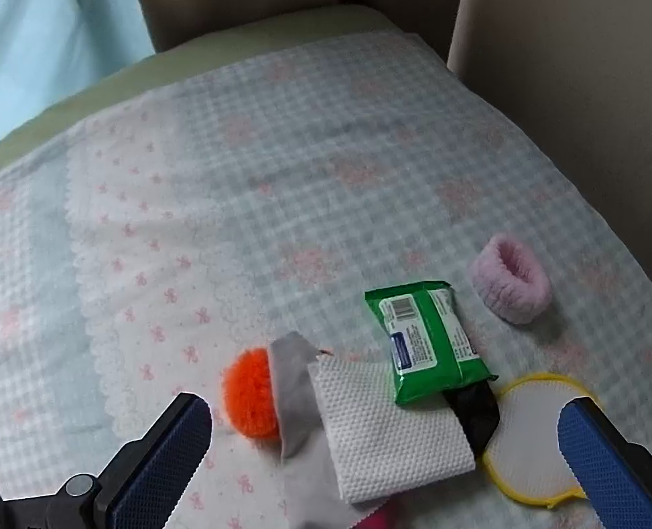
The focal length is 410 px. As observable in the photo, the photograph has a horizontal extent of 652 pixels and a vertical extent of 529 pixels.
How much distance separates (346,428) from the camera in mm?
264

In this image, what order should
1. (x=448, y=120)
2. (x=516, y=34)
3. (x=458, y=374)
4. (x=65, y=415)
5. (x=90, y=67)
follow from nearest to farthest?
(x=458, y=374)
(x=65, y=415)
(x=448, y=120)
(x=516, y=34)
(x=90, y=67)

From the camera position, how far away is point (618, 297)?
13.51 inches

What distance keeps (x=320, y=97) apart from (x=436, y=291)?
0.968 ft

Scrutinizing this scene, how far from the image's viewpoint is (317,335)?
0.353 metres

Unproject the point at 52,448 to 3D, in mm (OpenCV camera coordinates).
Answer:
(-278, 173, 312)

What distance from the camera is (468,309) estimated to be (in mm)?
354

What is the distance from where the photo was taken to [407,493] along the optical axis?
28.5 centimetres

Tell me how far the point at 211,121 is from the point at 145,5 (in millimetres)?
319

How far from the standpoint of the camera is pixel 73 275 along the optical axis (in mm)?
397

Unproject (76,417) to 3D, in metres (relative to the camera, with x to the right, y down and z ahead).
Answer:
(-0.247, 0.141, 0.328)

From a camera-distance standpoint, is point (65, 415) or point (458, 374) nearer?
point (458, 374)

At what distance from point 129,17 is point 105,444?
2.574 feet

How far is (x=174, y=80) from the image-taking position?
53.1 cm

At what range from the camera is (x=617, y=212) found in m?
0.518

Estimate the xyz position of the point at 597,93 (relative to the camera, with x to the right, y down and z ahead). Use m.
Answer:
(0.382, -0.258, 0.468)

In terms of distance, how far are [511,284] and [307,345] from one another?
16.9 cm

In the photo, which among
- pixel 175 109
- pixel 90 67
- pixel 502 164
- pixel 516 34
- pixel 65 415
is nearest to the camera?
pixel 65 415

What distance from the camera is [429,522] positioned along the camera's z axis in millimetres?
271

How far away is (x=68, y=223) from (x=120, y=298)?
0.142 metres

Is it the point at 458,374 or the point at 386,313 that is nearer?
the point at 458,374

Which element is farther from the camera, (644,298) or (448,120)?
(448,120)

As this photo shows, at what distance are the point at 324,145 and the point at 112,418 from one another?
35.7 centimetres
